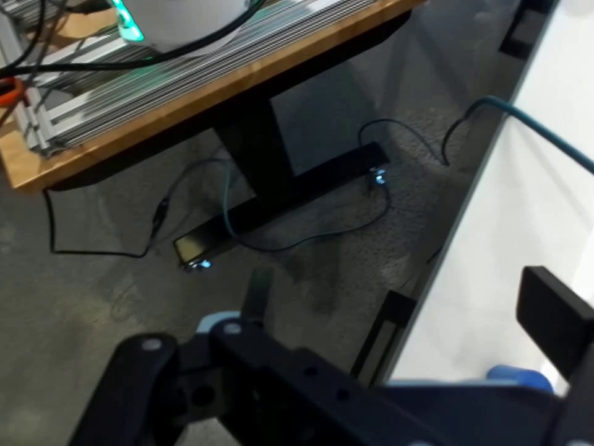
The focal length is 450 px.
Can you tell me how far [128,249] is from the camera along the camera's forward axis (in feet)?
4.413

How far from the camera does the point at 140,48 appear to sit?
0.541 metres

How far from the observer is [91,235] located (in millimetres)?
1370

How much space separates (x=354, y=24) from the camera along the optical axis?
57.9 cm

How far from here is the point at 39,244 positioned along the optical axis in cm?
138.9

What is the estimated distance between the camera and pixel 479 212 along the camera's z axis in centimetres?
40.5

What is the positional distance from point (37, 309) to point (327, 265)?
850 mm

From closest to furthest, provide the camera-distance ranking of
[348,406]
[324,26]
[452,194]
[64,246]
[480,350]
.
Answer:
[348,406] < [480,350] < [324,26] < [452,194] < [64,246]

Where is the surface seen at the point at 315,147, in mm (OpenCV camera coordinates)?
(56, -221, 1322)

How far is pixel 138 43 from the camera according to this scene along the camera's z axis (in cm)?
53.4

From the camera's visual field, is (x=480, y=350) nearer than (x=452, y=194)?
Yes

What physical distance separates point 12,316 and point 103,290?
0.919 ft

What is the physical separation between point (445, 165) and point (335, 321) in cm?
53.7

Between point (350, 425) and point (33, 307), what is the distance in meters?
1.503

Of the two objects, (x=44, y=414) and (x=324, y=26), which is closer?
(x=324, y=26)

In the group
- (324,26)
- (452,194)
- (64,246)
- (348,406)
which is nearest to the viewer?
(348,406)

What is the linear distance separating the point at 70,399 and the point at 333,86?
3.776ft

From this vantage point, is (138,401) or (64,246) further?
(64,246)

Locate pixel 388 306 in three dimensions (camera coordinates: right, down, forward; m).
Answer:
(0.104, 0.094, 0.509)

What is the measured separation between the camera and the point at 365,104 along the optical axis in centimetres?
132.1

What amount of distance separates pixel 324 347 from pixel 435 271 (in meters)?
0.869

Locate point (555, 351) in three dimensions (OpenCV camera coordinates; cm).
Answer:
(7.8, 3.9, 13.3)

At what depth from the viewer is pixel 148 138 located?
0.583 meters
